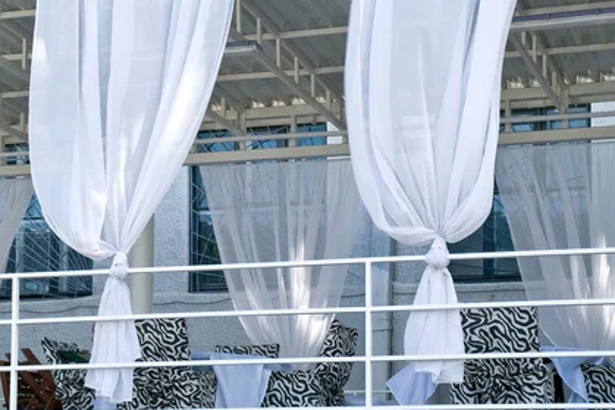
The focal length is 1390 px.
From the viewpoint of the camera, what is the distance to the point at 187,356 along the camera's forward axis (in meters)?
6.15

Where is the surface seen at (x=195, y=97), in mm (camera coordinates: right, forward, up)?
(-481, 5982, 462)

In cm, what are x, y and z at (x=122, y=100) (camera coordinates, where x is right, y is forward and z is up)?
(-81, 606, 46)

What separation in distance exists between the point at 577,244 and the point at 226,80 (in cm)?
297

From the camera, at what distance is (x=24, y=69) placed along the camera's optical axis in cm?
1006

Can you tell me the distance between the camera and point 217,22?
237 inches

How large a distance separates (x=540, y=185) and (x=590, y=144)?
49 cm

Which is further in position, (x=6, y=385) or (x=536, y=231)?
(x=536, y=231)

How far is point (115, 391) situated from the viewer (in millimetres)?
5858

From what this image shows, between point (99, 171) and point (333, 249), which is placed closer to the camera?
point (99, 171)

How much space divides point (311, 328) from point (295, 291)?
1.48ft

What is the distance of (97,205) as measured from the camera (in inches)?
235

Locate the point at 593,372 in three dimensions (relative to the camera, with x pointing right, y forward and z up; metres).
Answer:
(1.28, 6.20, -0.75)

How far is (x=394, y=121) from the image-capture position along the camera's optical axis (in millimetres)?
5637

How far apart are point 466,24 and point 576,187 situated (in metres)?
4.83

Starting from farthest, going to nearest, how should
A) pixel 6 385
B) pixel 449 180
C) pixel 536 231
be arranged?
pixel 536 231 → pixel 6 385 → pixel 449 180

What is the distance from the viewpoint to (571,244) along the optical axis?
10.0 metres

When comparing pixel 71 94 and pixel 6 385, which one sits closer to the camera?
pixel 71 94

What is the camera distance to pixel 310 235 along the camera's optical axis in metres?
10.8

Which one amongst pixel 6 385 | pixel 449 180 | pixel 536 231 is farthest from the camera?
pixel 536 231

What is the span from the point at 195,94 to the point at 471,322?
5.03ft

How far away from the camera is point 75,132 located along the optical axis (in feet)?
20.0

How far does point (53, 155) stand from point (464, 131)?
1.84m
